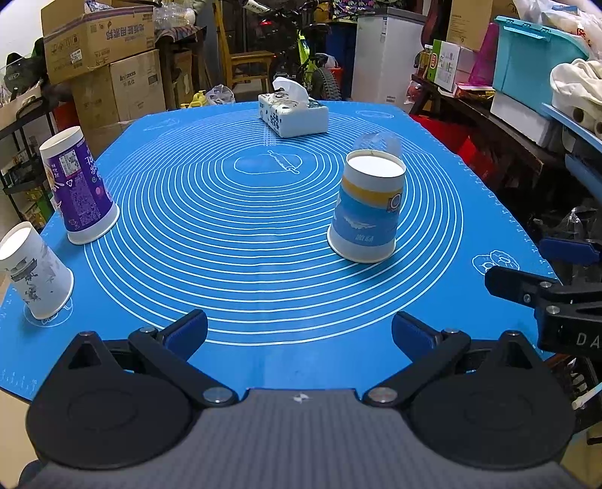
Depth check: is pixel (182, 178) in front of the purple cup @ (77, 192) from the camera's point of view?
No
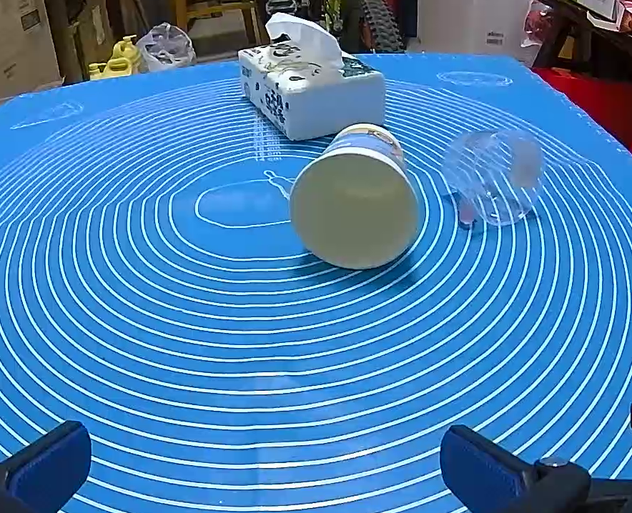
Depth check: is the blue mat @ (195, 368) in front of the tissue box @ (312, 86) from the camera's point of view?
Yes
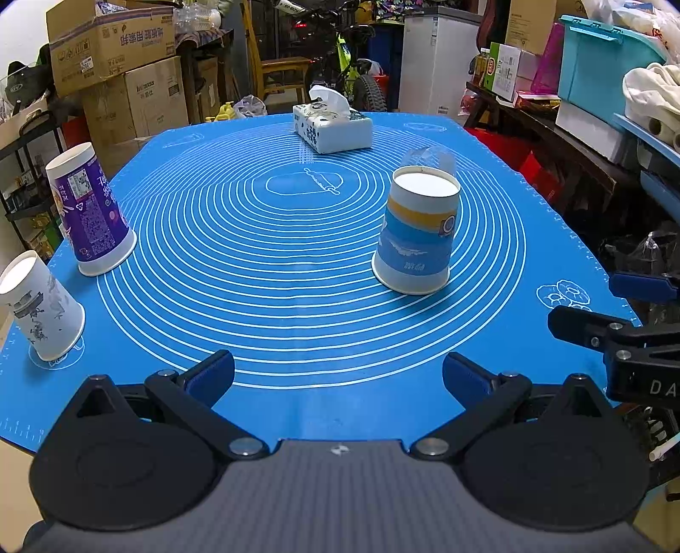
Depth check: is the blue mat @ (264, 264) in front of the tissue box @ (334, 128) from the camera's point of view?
Yes
